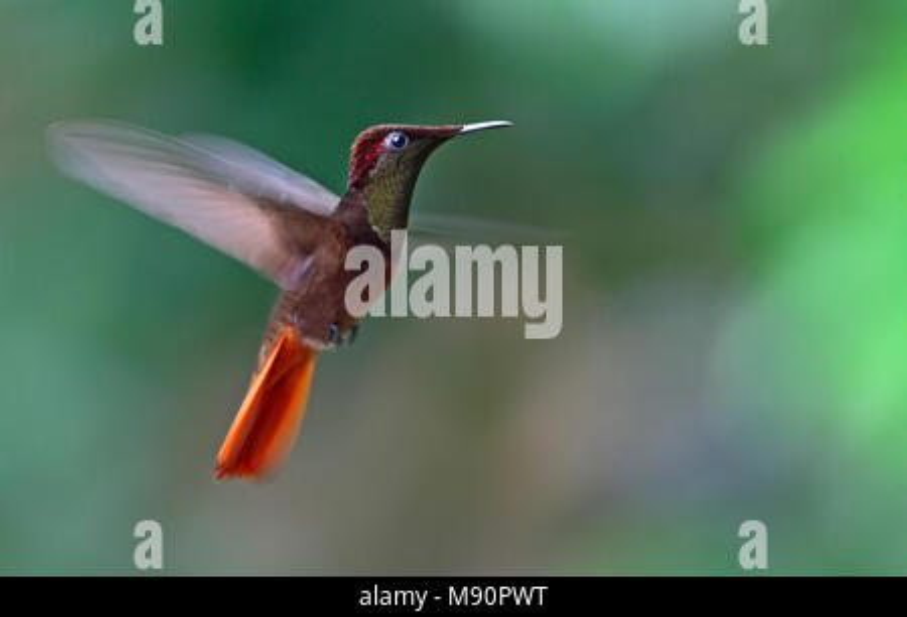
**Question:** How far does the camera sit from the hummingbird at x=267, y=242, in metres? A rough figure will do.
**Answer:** It's about 0.38 metres away.

